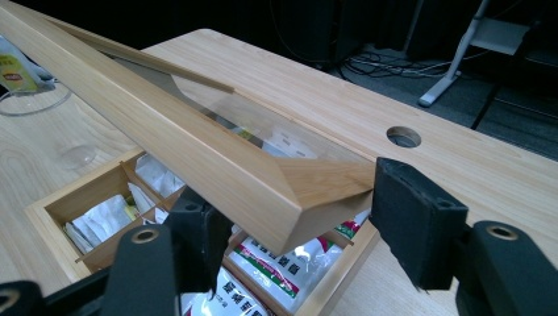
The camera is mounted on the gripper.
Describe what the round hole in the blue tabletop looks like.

The tabletop is light wood rather than blue, and the hole in it is round and dark inside.

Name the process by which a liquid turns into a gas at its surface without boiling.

Evaporation

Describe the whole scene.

A black gripper is at a light wooden table, with a wooden lid with a clear window tilted up in front of it. Below the lid is a wooden box divided into compartments that hold small packets and sachets. Behind the table are a dark floor, some cables and a pale metal leg.

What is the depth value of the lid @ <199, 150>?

0.07 metres

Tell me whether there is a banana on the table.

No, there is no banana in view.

